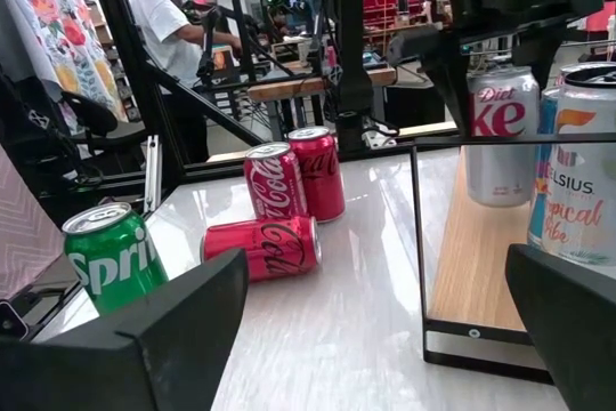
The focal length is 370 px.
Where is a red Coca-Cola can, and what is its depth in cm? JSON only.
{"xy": [270, 160], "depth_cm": 41.8}
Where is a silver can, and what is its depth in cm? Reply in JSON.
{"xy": [504, 89], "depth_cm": 31.2}
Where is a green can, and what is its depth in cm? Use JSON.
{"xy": [111, 252], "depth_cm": 31.2}
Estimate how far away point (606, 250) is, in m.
0.222
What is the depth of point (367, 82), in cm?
66.1
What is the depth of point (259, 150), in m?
0.442
